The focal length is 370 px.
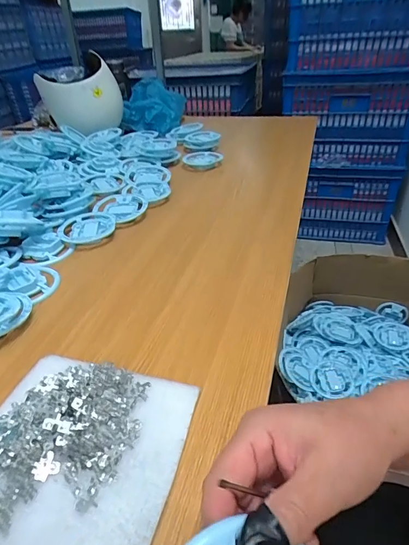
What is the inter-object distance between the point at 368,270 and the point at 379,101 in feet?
2.490

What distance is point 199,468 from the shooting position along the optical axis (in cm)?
31.3

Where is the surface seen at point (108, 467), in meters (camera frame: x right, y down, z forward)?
(-0.080, 0.162, 0.304)

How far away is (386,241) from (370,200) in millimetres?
284

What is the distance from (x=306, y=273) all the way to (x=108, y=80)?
0.917 m

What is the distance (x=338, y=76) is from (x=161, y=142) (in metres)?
0.929

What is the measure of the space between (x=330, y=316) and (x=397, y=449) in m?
1.012

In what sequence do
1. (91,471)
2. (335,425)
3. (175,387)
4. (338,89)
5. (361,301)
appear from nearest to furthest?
(335,425) < (91,471) < (175,387) < (361,301) < (338,89)

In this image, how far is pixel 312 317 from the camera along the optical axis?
46.24 inches

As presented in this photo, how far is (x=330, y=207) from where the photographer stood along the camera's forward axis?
1.992 meters

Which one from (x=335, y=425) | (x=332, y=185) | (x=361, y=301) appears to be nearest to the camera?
(x=335, y=425)

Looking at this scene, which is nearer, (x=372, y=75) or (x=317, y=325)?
(x=317, y=325)

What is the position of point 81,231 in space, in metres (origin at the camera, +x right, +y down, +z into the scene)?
(-0.227, -0.076, 0.676)

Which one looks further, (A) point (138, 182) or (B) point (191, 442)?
(A) point (138, 182)

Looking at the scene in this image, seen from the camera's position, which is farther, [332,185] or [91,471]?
[332,185]

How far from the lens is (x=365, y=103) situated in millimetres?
1549

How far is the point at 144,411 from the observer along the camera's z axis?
1.151 ft

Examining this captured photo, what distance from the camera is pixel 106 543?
0.855ft

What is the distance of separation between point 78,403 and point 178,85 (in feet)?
5.833

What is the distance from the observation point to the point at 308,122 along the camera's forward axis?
1.488 metres

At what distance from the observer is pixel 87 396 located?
1.157 feet

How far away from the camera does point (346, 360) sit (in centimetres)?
101.3

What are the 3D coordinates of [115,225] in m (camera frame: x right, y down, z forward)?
(-0.165, -0.086, 0.678)
